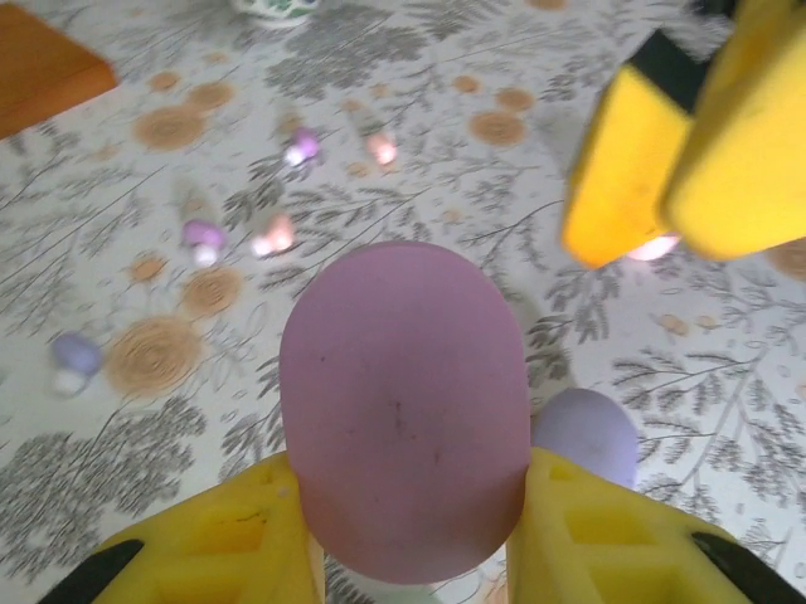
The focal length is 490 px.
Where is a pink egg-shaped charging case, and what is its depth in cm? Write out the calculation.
Location: (404, 389)
Opposite edges: (284, 424), (527, 401)
Size in the image = √((527 − 284)² + (424 − 401)²) = 244 px
True size ≈ 3.9 cm
Distance = focal length × true size ÷ size in the image = 490 × 3.9 ÷ 244 = 7.8 cm
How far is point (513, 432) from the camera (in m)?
0.08
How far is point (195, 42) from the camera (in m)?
0.38
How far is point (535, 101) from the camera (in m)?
0.37
